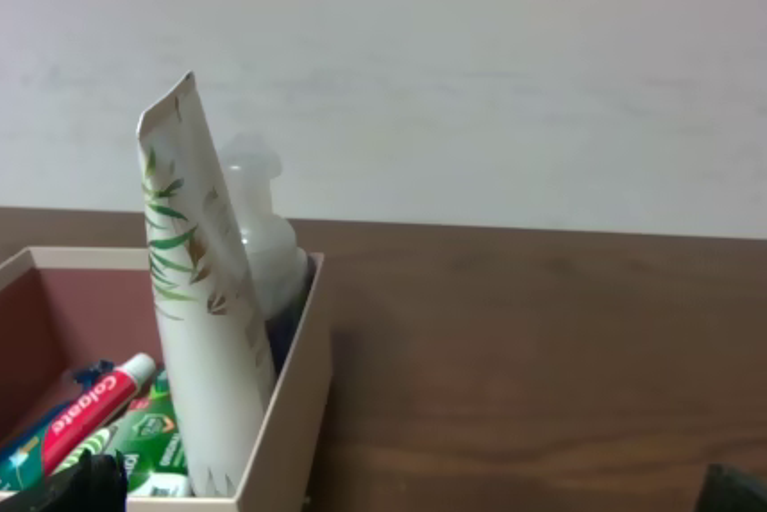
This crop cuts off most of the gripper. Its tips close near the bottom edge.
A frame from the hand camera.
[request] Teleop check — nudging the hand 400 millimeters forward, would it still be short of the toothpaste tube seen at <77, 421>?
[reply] no
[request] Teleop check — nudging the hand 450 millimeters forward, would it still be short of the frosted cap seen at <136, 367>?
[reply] no
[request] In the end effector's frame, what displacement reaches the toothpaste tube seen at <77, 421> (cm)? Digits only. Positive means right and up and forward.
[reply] -19.2, -13.4, 19.9
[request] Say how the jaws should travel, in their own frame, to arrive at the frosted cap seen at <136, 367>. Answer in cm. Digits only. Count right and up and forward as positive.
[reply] -17.6, -12.7, 24.7
